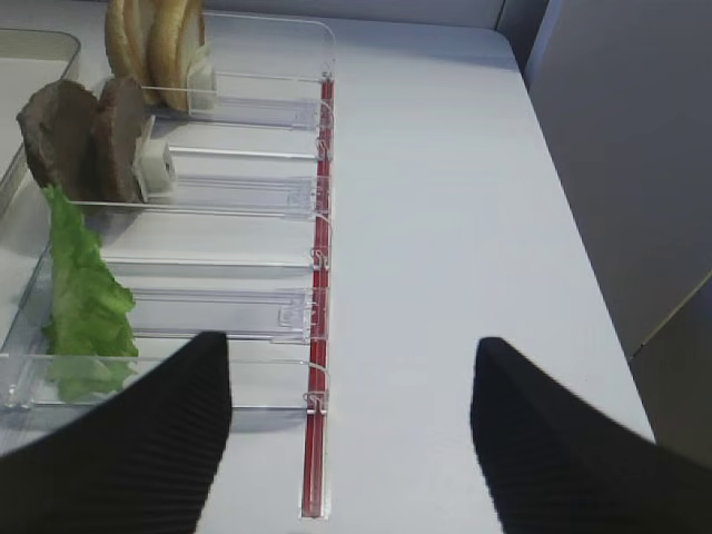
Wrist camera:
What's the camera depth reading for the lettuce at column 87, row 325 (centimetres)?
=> About 28 cm
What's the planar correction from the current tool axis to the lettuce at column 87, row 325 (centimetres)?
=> 14 cm left; 7 cm down
